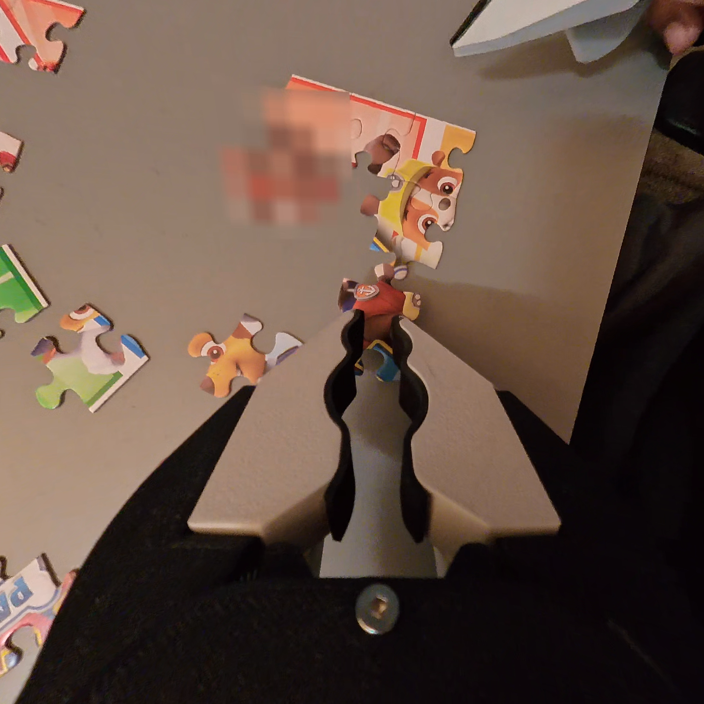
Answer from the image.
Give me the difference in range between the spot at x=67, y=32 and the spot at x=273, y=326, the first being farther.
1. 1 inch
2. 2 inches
1.
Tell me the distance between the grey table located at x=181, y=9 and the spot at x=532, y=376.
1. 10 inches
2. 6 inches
1.
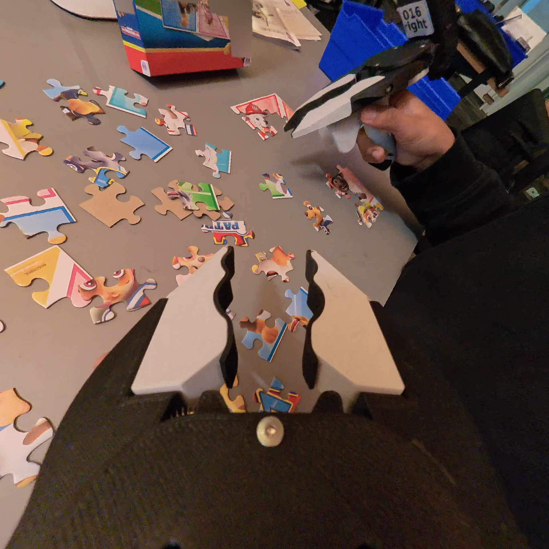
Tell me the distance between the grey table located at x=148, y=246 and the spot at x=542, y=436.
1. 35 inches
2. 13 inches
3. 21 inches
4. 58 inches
2.
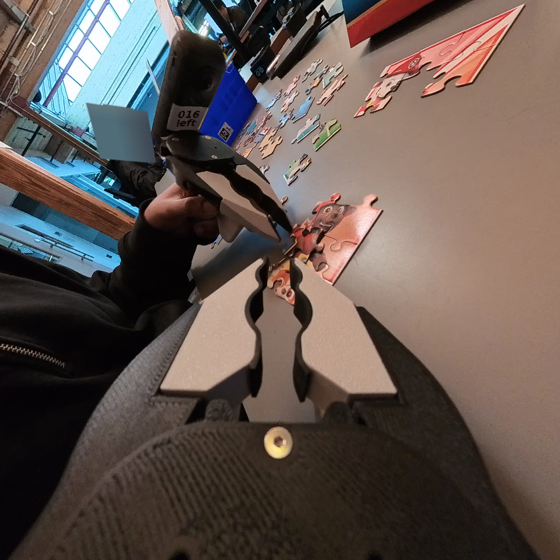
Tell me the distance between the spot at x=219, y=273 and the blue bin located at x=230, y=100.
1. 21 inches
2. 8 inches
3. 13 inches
1.
